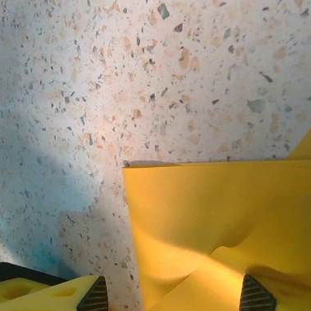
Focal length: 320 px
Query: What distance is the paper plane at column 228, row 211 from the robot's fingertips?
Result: 0.028m
